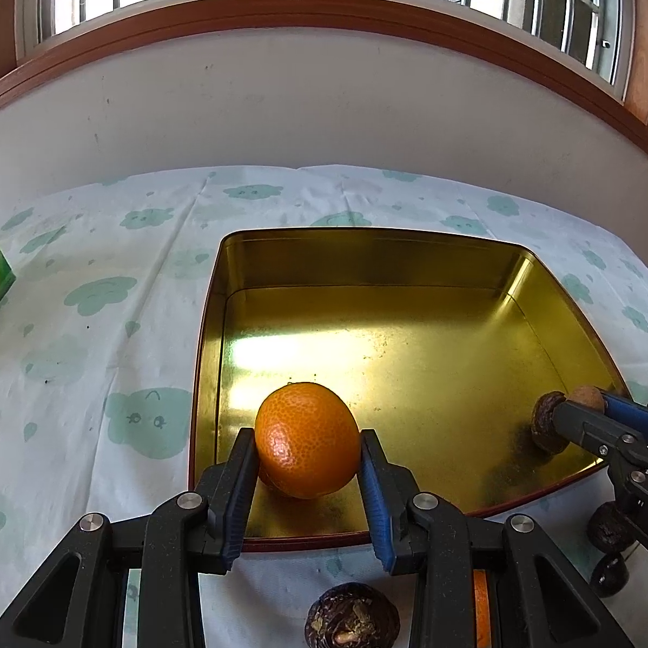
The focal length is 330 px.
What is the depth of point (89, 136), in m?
0.425
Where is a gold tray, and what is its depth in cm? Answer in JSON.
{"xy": [440, 337], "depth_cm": 21.5}
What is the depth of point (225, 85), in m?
0.398
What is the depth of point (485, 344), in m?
0.214
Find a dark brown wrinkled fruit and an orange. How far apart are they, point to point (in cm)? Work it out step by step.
Dark brown wrinkled fruit: pixel (353, 625), depth ≈ 8.9 cm
Orange: pixel (308, 447), depth ≈ 9.8 cm
Difference in the image plane ≈ 7.1 cm
Depth difference = 9.8 - 8.9 = 0.9 cm
Distance = √(difference in the image plane² + depth difference²) = √(7.1² + 0.9²) = 7.2 cm
